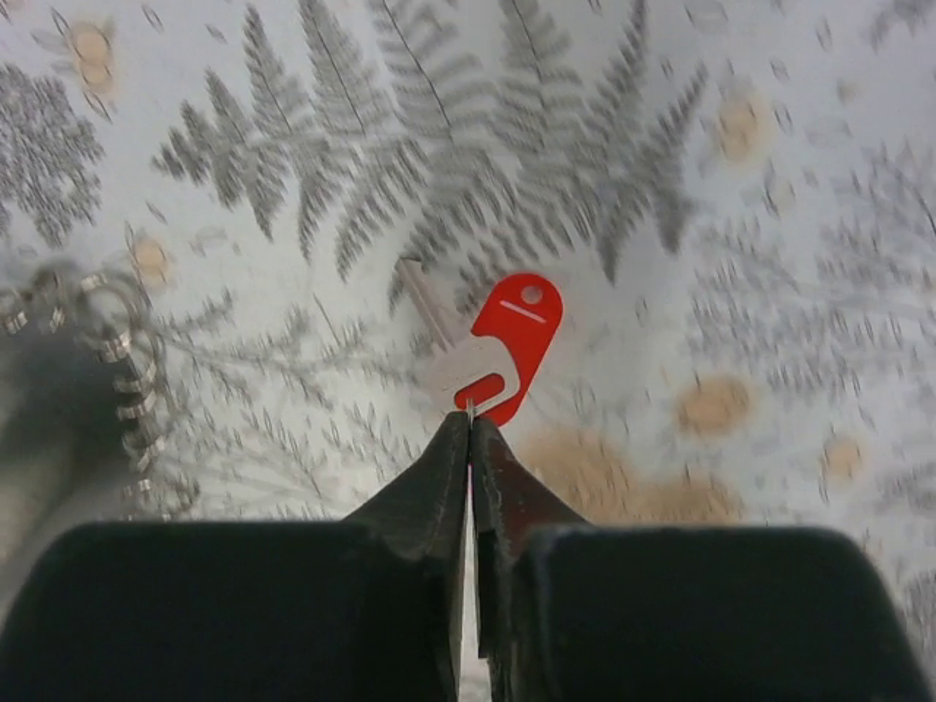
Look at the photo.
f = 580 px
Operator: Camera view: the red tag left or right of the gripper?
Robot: Right
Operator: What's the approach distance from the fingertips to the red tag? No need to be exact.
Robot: Approx. 4 cm
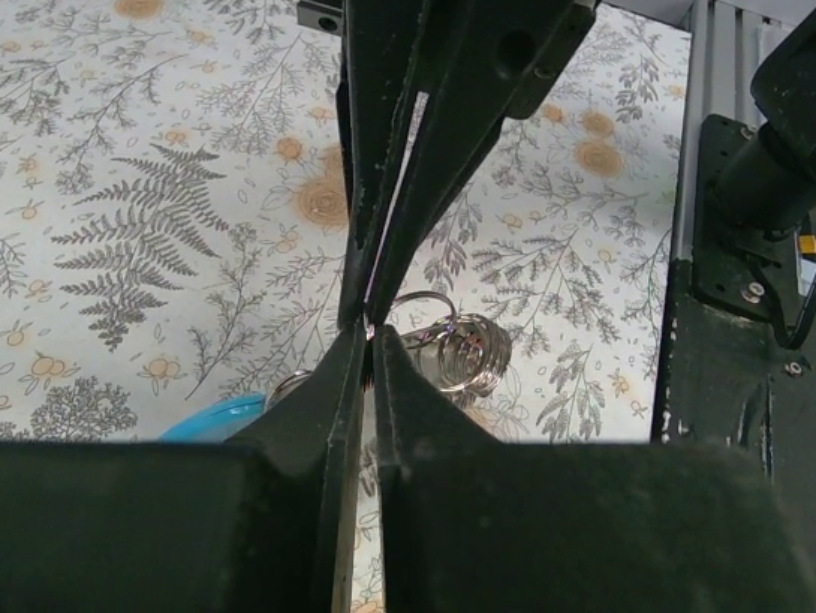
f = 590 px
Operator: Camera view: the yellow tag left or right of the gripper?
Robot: Right
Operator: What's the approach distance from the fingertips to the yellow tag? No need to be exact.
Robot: Approx. 21 cm
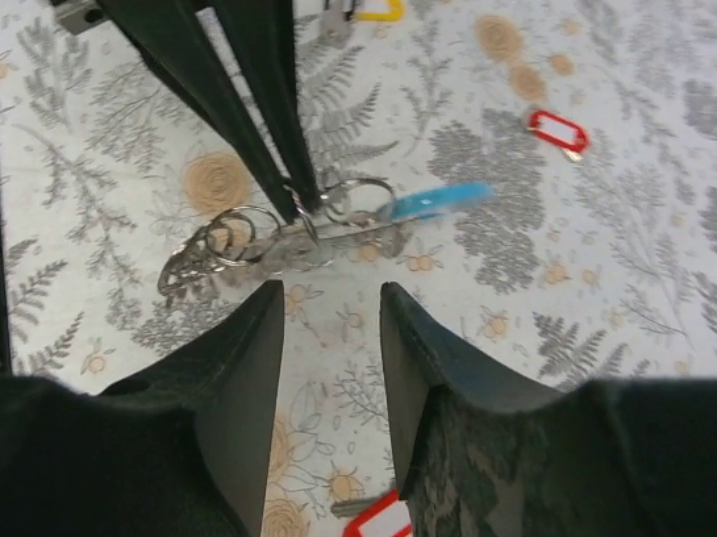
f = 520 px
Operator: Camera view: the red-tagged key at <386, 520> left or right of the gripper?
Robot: Right
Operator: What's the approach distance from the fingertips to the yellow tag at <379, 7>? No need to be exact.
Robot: Approx. 27 cm
